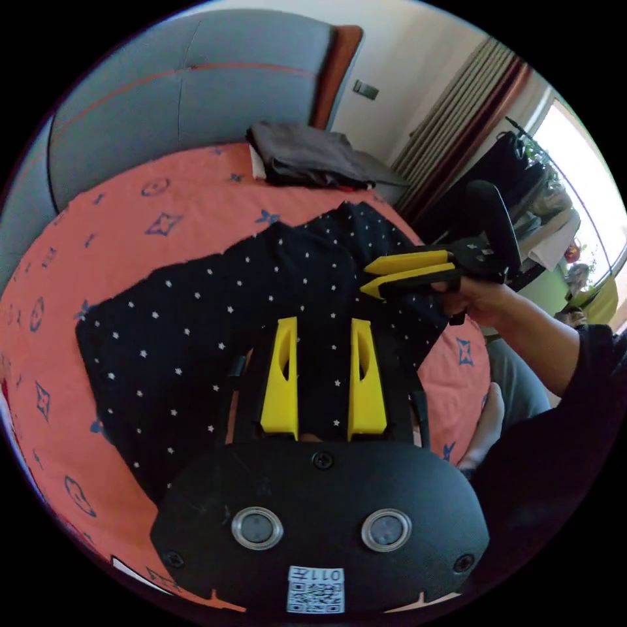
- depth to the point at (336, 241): 27.6 cm.
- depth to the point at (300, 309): 20.8 cm.
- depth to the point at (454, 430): 22.0 cm.
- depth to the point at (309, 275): 23.2 cm.
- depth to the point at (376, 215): 33.3 cm.
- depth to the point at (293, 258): 23.3 cm.
